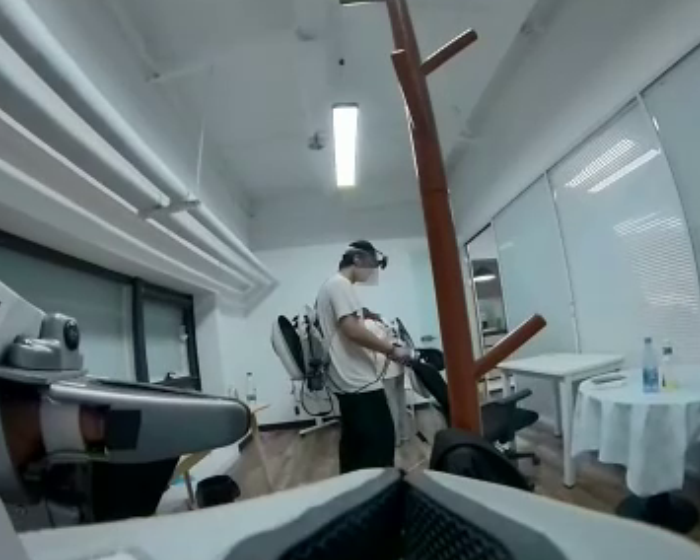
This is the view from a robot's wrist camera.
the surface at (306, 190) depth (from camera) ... 439.4 cm
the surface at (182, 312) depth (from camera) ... 305.7 cm
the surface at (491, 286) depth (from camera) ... 388.9 cm
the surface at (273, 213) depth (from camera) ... 445.4 cm
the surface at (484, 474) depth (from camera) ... 19.6 cm
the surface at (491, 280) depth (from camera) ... 388.6 cm
